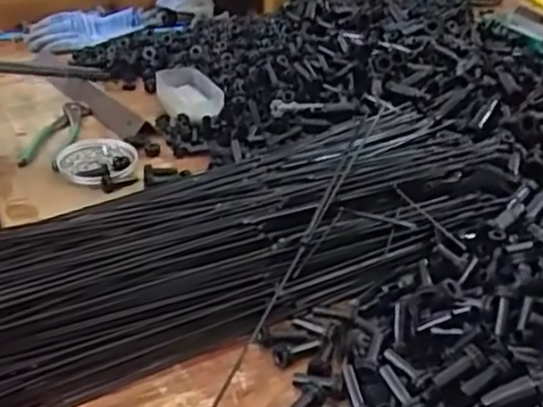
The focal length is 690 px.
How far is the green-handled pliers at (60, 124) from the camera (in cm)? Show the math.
Opposite edges: (81, 104), (22, 167)
Real size across the line of sight ≈ 10.8 cm
Size in the image = √((81 - 22)² + (167 - 104)²) = 86 px
Depth = focal length · real size / size in the image = 690 · 10.8 / 86 = 86.7 cm
